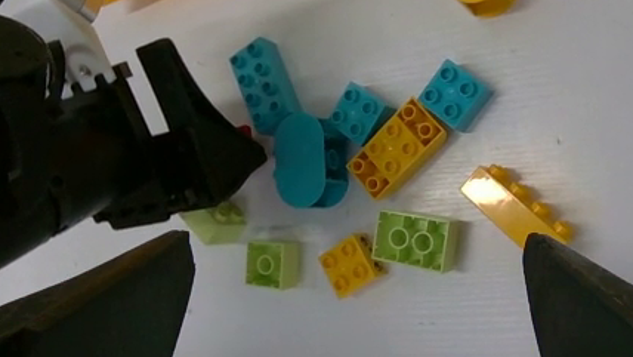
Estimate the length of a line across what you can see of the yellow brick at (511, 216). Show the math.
True size ~ 2.5 cm
Endpoints: (501, 229), (530, 195)
Size in pixels = sqrt((530 - 501)**2 + (229 - 195)**2) = 45 px
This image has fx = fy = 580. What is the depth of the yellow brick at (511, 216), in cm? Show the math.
Distance = focal length * true size / size in pixels = 580 * 2.5 / 45 = 32.2 cm
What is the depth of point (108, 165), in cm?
29.8
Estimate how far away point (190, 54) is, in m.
0.47
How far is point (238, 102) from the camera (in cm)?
44.1
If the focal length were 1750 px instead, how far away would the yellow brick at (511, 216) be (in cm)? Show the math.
Distance = focal length * true size / size in pixels = 1750 * 2.5 / 45 = 97.2 cm
